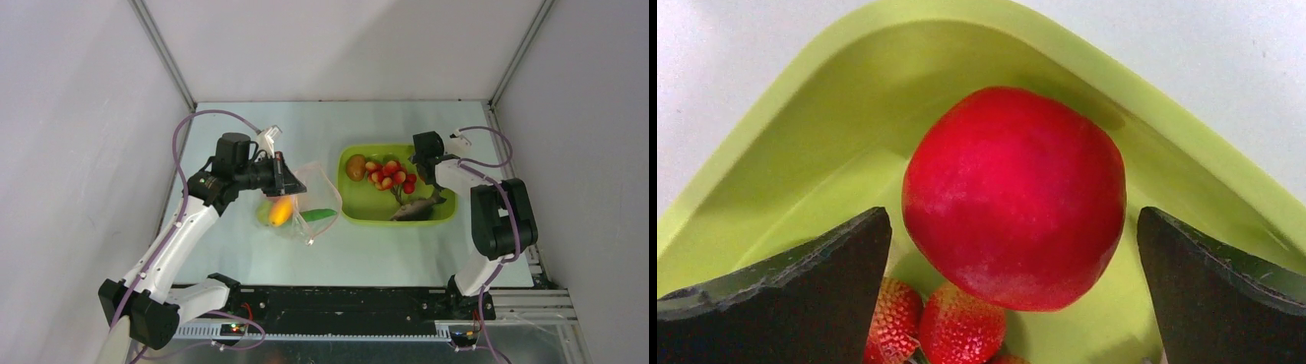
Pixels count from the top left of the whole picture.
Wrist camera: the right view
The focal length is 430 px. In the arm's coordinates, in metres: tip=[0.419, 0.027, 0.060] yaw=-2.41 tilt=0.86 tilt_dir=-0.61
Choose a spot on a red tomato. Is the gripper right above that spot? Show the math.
Red tomato: at (1014, 169)
Where the gripper would land: (1012, 219)
Error right in the image ~ 0.007 m
Error up in the image ~ 0.018 m
Image right, in the arm's axes = (cos(yaw), sin(yaw)) = (cos(-2.41), sin(-2.41)) = (-0.744, -0.668)
Image up, in the arm's axes = (-sin(yaw), cos(yaw)) = (0.668, -0.744)
Move = error right * image right + error up * image up = 0.007 * (-0.744, -0.668) + 0.018 * (0.668, -0.744) = (0.007, -0.018) m
Target = tip + move = (0.419, 0.027) + (0.007, -0.018) = (0.426, 0.009) m
Length of the move = sqrt(0.007**2 + (-0.018)**2) = 0.019 m
Lined up (within 0.02 m)? 0.019 < 0.02, so yes
